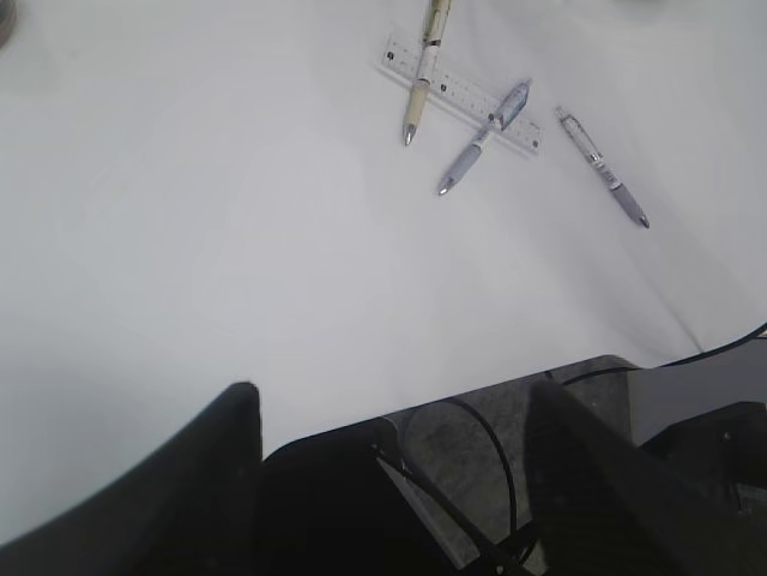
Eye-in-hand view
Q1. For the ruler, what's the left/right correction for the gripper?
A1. Right 5.9 cm

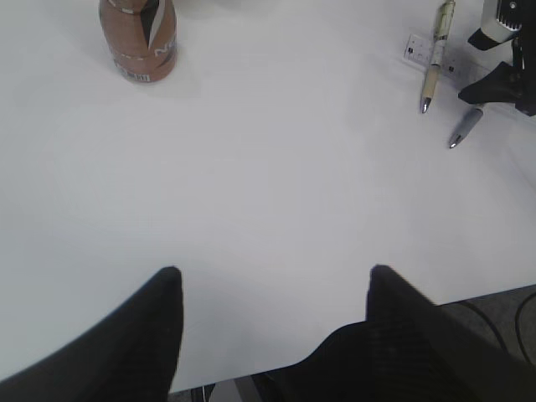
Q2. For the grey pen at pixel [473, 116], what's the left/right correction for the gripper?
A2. Right 22.3 cm

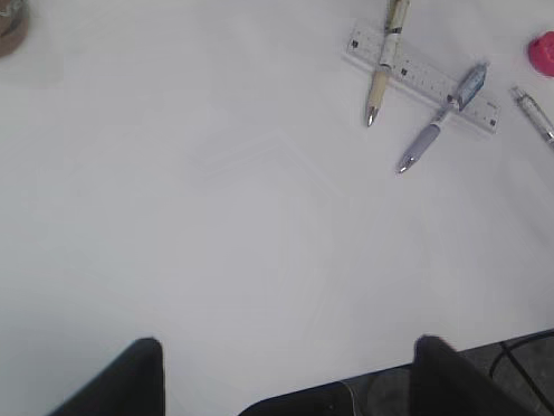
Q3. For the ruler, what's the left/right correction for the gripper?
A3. Right 11.8 cm

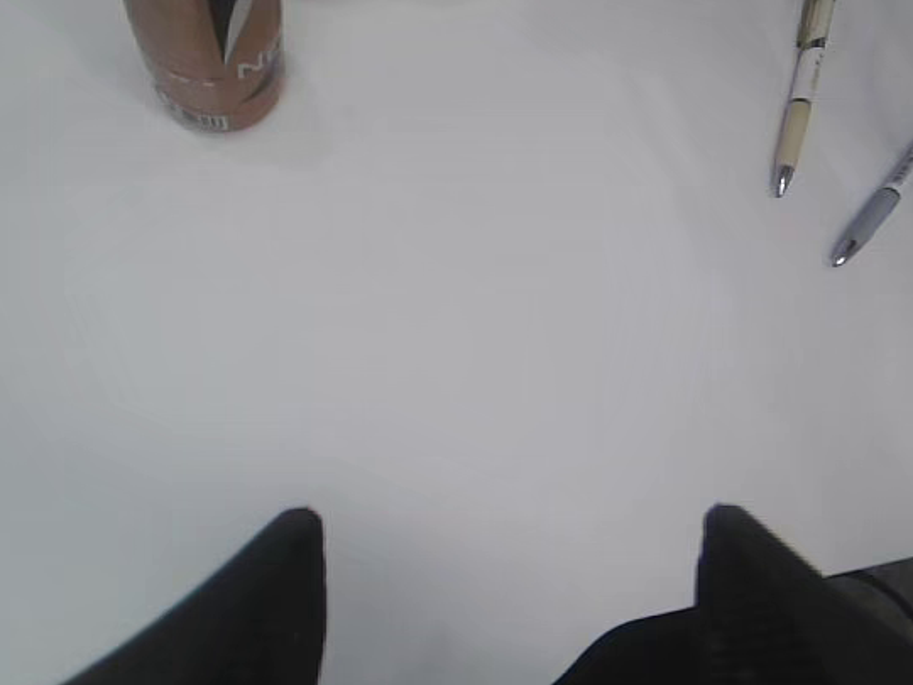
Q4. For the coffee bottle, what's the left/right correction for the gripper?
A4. Left 10.7 cm

